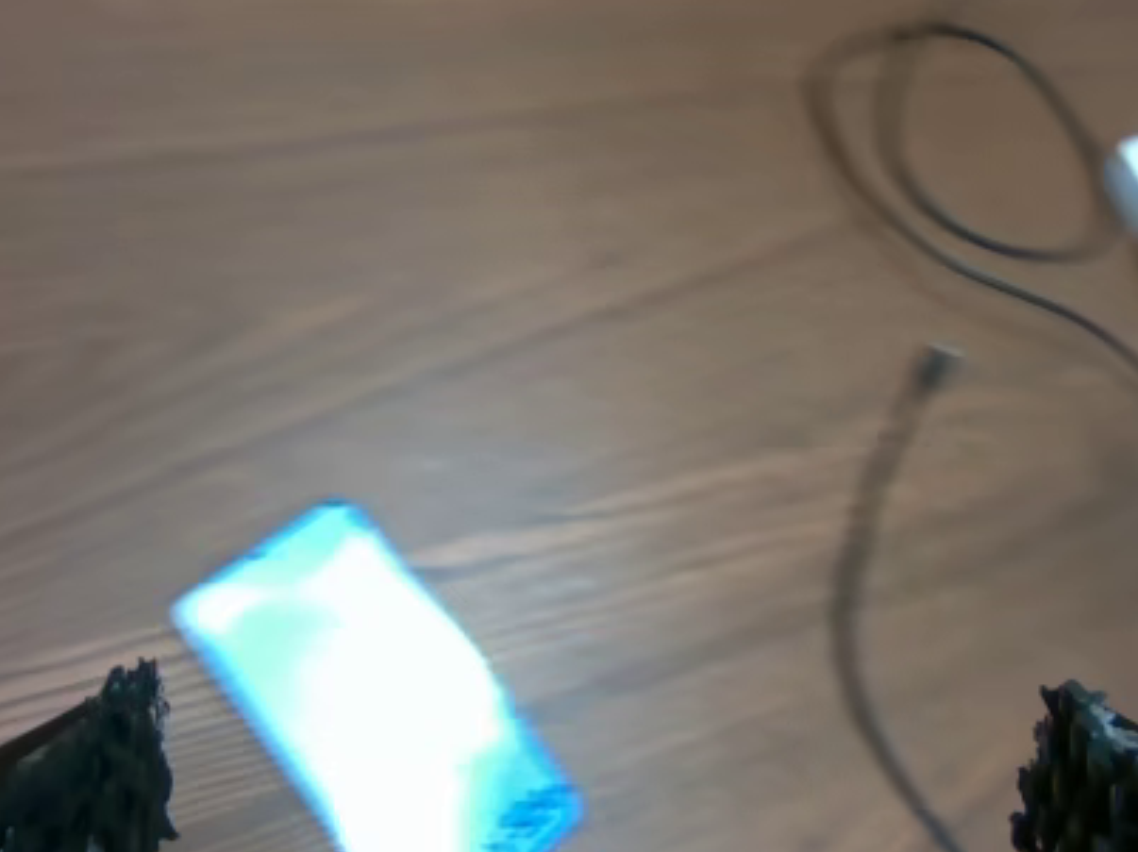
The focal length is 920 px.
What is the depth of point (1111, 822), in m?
0.083
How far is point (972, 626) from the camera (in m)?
0.443
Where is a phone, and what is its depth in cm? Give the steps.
Position in the image: (343, 663)
Edges: (295, 782), (477, 648)
Apparent size = √((477 − 295)² + (782 − 648)²) = 226 px
Actual size ≈ 8.0 cm
Depth = focal length × actual size ÷ apparent size = 920 × 8.0 ÷ 226 = 32.6 cm
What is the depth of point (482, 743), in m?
0.349
